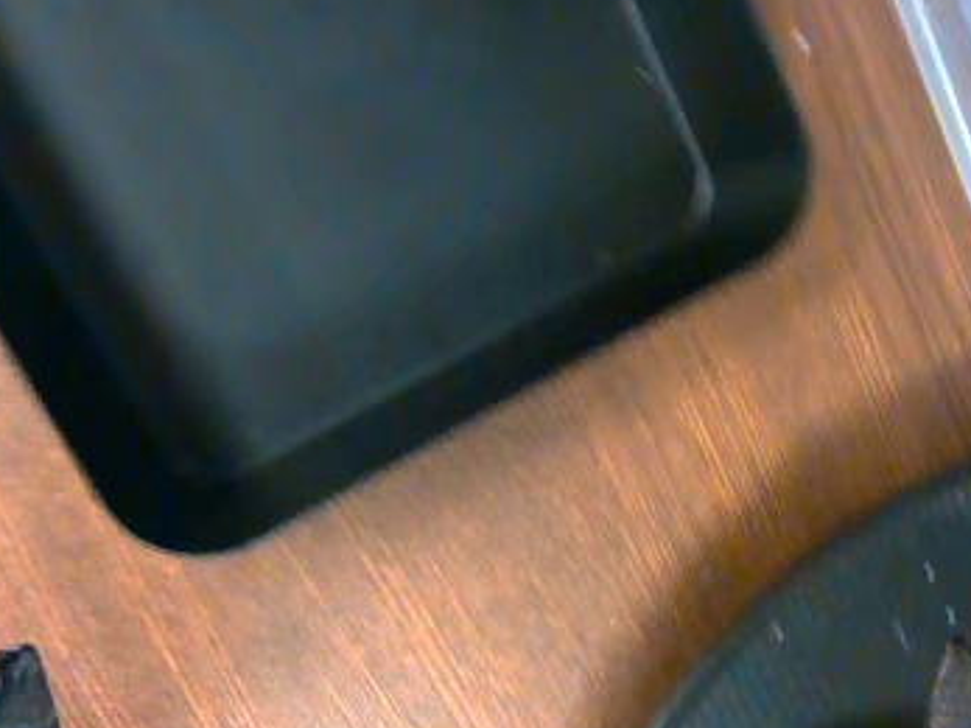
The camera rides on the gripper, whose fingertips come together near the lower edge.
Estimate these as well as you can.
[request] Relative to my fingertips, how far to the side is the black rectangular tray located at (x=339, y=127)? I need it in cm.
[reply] That's 4.3 centimeters to the left.
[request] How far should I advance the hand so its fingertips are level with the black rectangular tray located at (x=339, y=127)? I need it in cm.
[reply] Approximately 17.3 centimeters.
